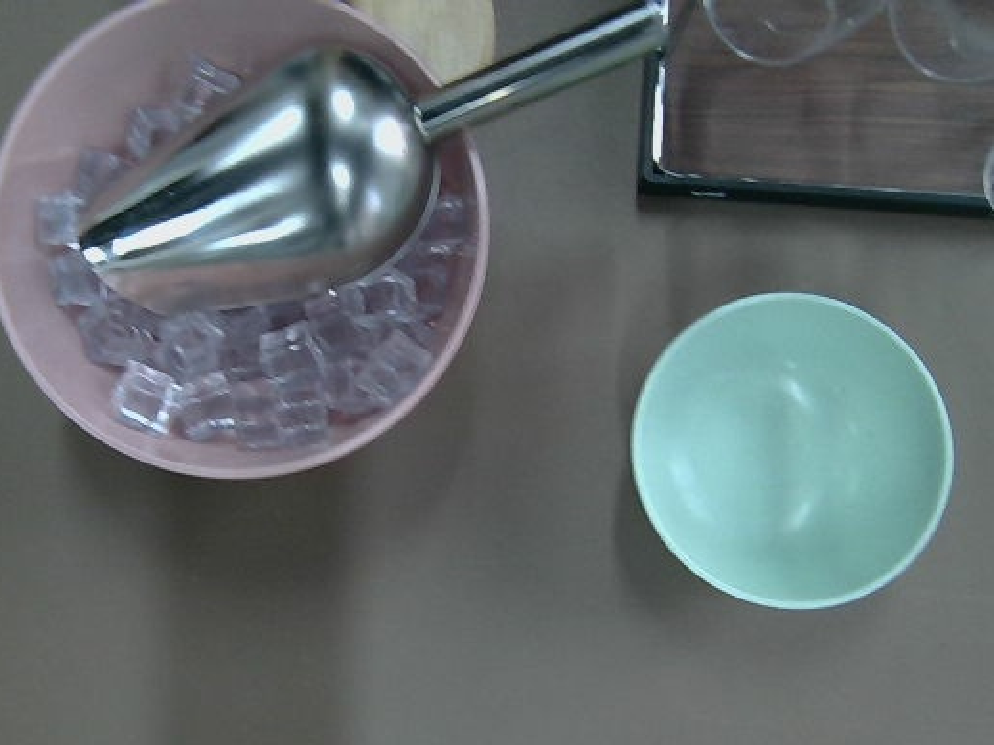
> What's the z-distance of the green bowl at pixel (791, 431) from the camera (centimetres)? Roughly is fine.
That's 43 centimetres.
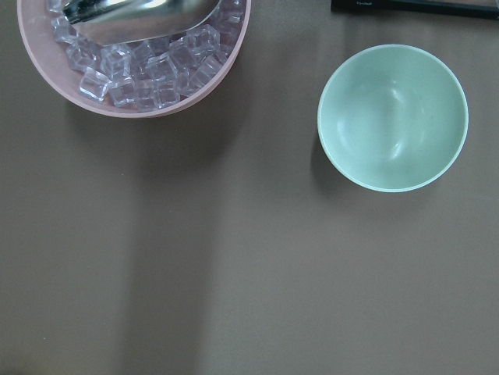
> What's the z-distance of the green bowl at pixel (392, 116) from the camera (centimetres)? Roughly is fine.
That's 38 centimetres.
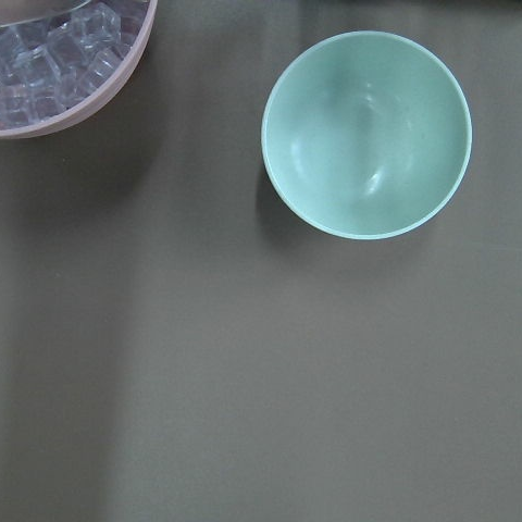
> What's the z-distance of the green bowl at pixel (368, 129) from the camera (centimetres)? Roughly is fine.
That's 38 centimetres.
